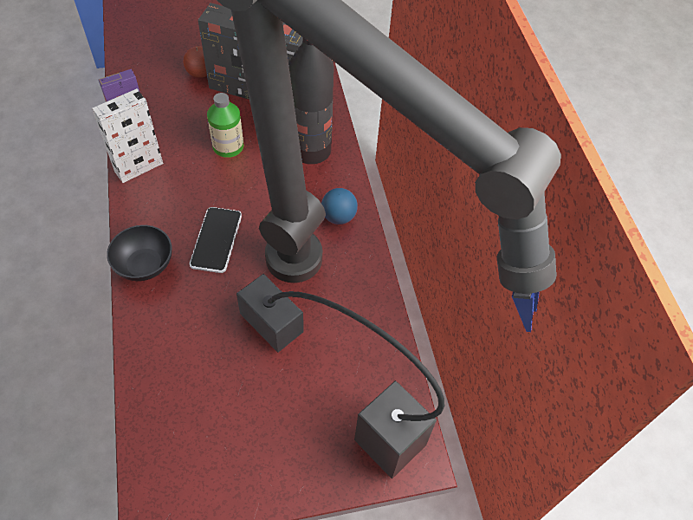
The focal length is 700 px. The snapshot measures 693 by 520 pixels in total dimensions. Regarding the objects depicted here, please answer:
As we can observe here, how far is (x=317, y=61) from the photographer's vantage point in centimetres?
130.1

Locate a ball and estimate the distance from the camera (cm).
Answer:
[340, 205], 136.9 cm

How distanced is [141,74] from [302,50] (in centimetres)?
53.1

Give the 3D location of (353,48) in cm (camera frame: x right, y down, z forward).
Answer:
(0.9, -26.1, 86.3)

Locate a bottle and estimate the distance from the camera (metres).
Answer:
[225, 126], 1.436 metres

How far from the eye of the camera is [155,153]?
1460mm

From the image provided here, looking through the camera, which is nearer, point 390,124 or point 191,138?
point 191,138

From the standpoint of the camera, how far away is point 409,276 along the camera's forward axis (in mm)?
2284

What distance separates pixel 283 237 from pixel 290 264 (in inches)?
4.26

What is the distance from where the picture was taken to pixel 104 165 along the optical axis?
248.7 centimetres

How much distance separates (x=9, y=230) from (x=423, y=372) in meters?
1.83

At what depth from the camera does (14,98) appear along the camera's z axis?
8.698ft

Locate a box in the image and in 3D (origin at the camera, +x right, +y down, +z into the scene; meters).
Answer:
(128, 134), at (-0.428, -0.246, 1.377)

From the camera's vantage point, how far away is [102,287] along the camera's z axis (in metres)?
2.22

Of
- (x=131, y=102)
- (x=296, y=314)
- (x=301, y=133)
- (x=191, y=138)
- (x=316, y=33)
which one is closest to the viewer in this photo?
(x=316, y=33)

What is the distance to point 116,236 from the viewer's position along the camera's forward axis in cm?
133.4

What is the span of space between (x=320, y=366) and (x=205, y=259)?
1.028 ft

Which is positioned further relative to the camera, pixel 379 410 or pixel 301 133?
pixel 301 133

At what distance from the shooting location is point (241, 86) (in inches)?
62.31

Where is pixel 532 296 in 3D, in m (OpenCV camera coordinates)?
(0.268, 0.053, 1.010)
